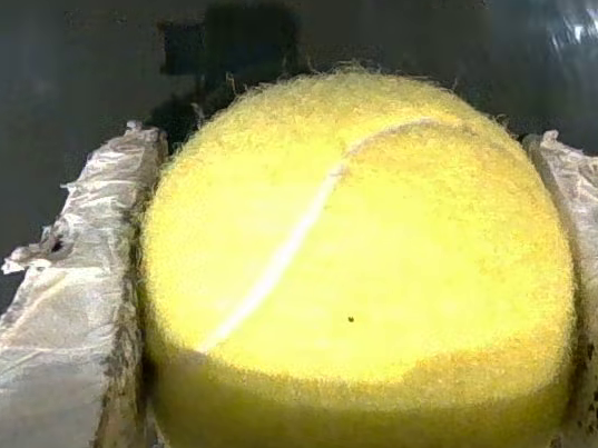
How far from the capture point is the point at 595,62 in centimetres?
19.0

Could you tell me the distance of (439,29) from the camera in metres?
0.181

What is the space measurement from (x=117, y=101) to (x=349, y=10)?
0.062 meters

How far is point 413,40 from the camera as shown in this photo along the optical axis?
0.592 feet

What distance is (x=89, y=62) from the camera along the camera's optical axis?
17.1cm

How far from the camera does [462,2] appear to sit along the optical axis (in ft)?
0.593

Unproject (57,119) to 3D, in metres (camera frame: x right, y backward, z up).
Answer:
(-0.060, -0.173, 0.026)

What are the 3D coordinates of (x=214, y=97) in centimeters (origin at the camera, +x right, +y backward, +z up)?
(-2.2, -17.9, 3.2)

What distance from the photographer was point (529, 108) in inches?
7.45

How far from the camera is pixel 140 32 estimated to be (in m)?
0.172

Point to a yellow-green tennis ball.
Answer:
(346, 297)

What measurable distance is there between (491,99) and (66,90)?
4.25 inches

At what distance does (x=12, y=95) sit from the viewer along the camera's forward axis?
0.560 feet
